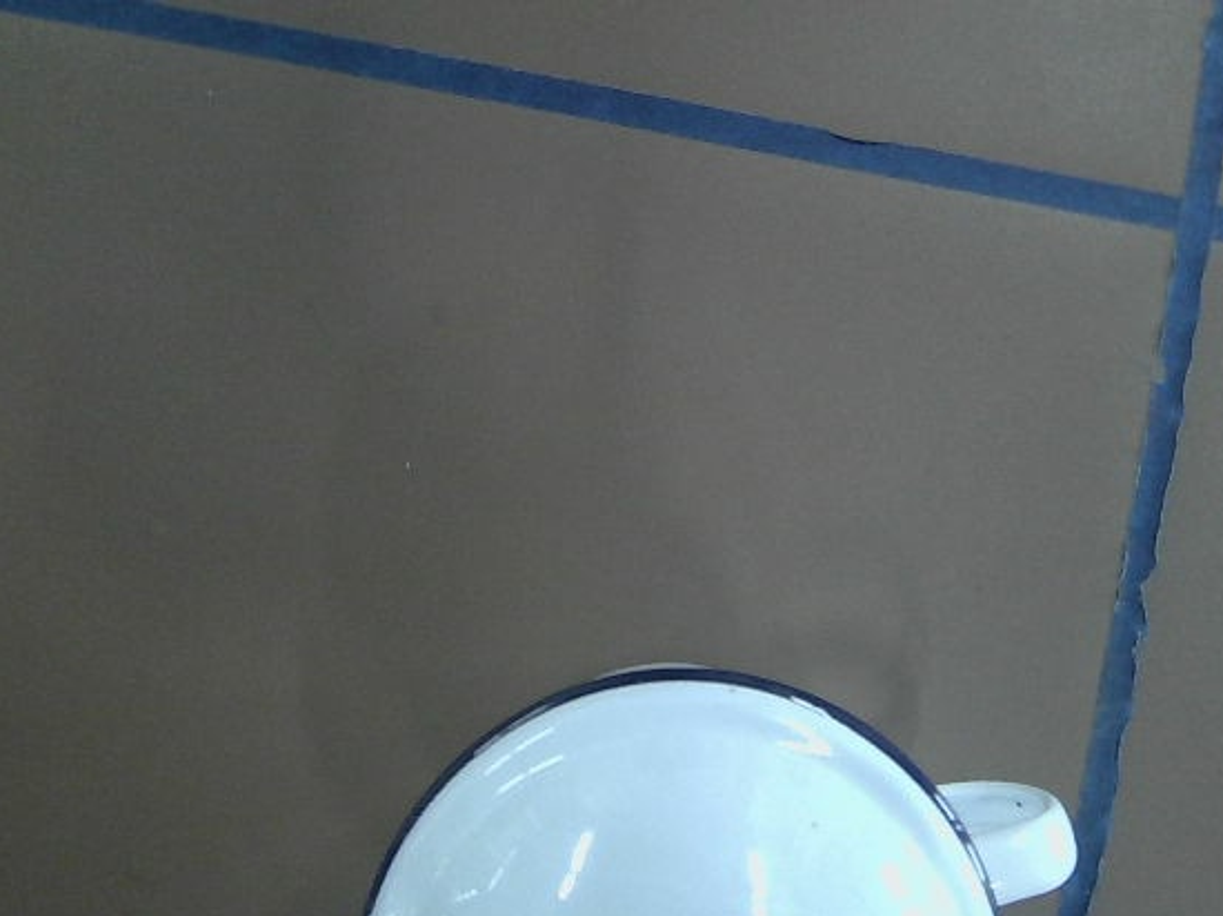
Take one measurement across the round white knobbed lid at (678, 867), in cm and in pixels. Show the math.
Physical span ≈ 10.5 cm
Edge pixels: (385, 867), (981, 867)
Span in the image = 981 - 385 = 596 px
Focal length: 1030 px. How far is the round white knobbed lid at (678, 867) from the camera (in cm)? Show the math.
Depth = focal length · physical span / span in the image = 1030 · 10.5 / 596 = 18.1 cm
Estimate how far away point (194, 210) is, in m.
0.280
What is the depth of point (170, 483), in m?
0.277
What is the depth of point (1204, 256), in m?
0.282
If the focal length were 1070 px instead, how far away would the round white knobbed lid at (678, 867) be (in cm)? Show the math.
Depth = focal length · physical span / span in the image = 1070 · 10.5 / 596 = 18.9 cm
